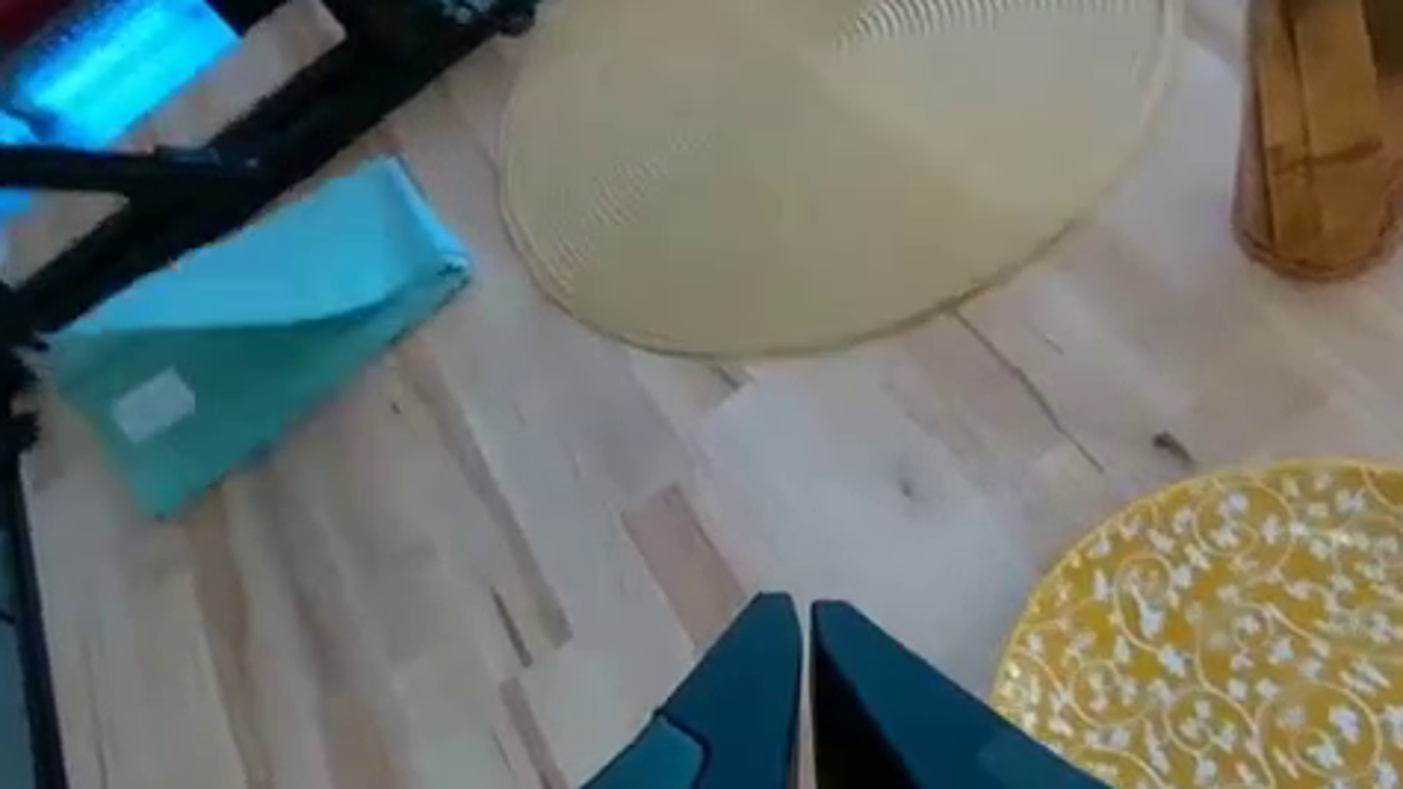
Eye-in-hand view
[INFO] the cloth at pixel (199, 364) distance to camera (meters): 0.57
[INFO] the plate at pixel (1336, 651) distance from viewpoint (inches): 13
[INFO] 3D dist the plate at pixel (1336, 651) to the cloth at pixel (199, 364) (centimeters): 59
